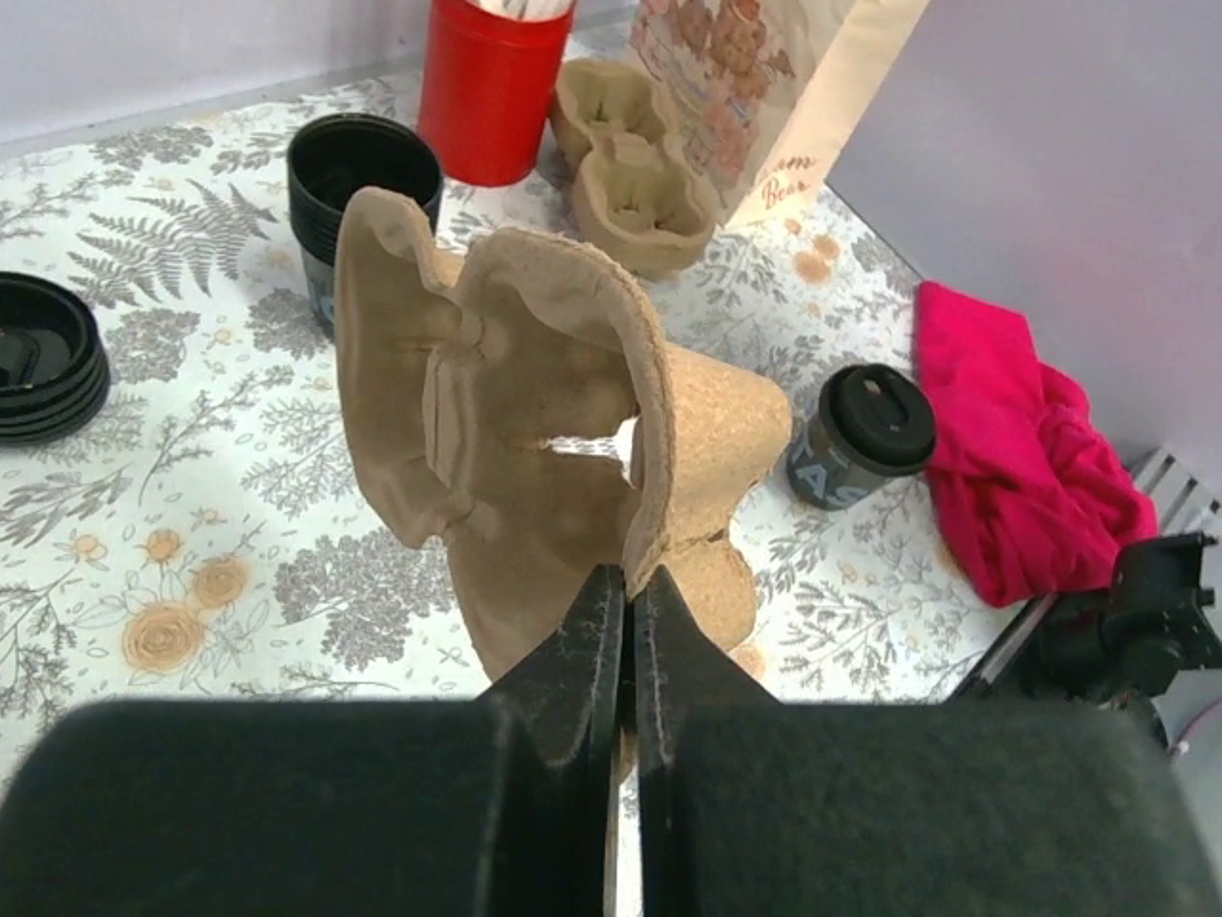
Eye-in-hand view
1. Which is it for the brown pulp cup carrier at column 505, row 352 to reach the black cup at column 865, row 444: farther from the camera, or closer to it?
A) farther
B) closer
A
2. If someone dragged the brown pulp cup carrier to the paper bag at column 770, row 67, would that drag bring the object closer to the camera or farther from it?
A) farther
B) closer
A
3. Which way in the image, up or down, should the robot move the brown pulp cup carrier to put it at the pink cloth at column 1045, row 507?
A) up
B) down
B
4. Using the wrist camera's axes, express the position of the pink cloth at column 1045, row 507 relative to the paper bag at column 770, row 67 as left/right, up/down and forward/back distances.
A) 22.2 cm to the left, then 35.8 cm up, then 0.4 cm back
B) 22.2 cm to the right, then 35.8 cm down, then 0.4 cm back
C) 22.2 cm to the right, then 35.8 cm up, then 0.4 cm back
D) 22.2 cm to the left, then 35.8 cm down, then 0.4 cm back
B
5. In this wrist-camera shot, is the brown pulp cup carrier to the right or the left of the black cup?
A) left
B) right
A
